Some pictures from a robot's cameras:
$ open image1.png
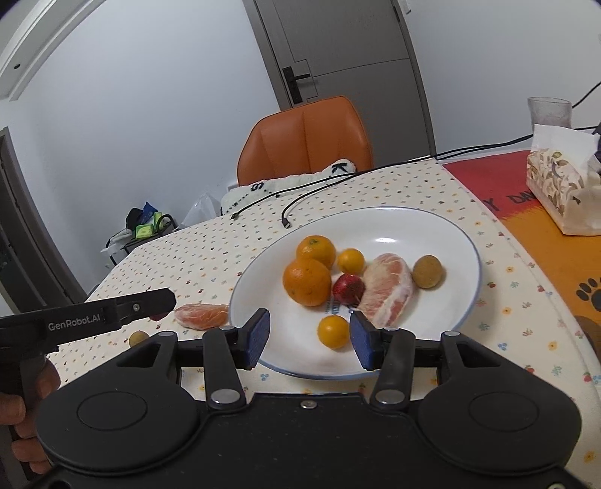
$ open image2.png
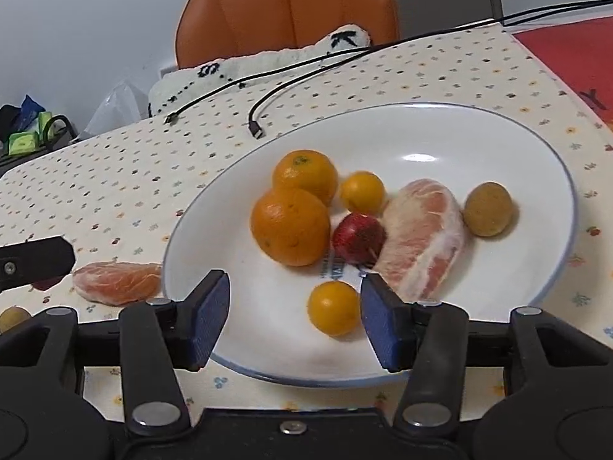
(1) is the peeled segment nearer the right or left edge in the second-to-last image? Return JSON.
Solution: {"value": "left"}
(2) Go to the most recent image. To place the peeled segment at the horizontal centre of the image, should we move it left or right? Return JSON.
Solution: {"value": "right"}
